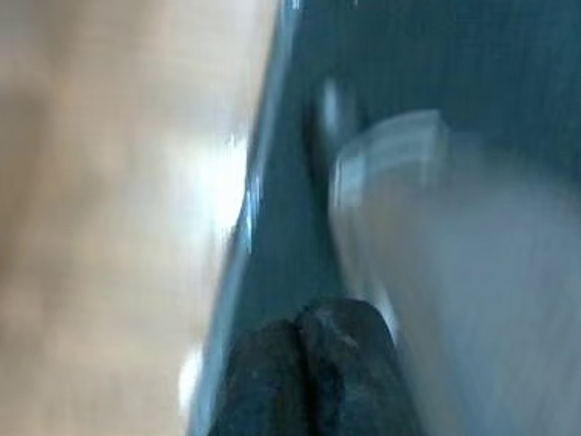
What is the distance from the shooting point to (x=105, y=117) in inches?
27.68

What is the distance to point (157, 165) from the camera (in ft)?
2.306

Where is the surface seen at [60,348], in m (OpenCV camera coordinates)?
(-0.276, 0.157, 0.736)

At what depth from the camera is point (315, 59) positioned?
0.585 m

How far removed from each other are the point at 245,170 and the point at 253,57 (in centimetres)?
13.7

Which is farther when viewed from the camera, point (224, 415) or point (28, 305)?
point (28, 305)

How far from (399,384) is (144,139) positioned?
0.661 meters

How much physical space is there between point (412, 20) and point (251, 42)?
172 mm

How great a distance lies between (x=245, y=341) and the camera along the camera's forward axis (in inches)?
3.43

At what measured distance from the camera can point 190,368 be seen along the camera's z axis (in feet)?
2.355

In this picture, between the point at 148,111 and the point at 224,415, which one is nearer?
the point at 224,415

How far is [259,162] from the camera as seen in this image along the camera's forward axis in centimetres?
58.3

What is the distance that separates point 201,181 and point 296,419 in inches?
25.29

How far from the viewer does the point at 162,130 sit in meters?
0.700

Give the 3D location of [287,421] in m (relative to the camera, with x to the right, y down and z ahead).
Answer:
(0.000, 0.023, 0.069)

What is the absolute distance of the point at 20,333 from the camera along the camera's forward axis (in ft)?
2.441

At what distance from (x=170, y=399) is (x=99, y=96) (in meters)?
0.360

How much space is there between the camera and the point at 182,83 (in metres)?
0.695

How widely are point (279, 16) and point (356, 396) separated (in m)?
0.602

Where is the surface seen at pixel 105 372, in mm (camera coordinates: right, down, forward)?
(-219, 182, 728)
